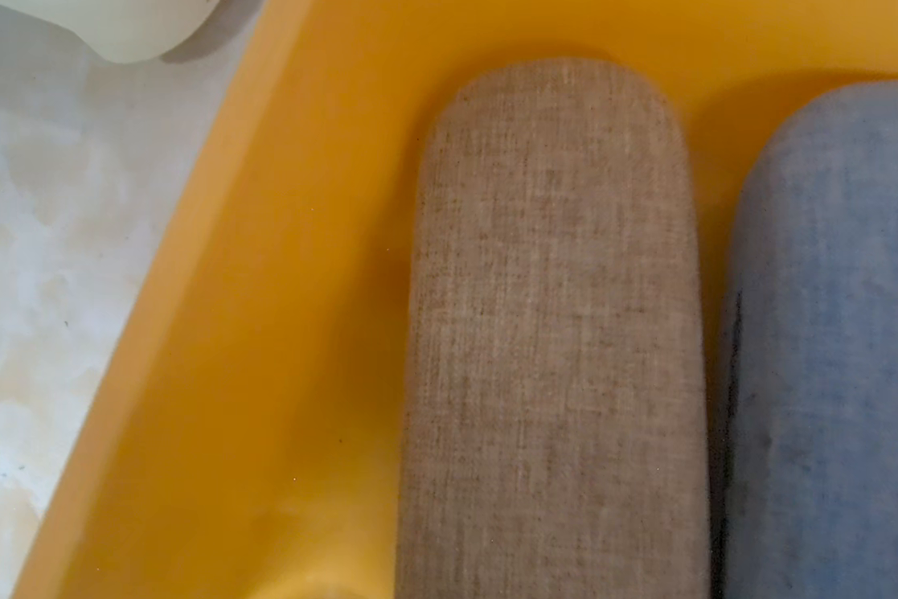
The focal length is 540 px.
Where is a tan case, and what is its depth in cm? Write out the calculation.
Pixel: (552, 387)
Edges: (403, 455), (707, 455)
Apparent size = 707 − 403 = 304 px
True size ≈ 5.8 cm
Distance from the camera = focal length × true size / apparent size = 540 × 5.8 / 304 = 10.3 cm
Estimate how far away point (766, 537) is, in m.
0.094
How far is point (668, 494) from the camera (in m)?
0.098
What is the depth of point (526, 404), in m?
0.102
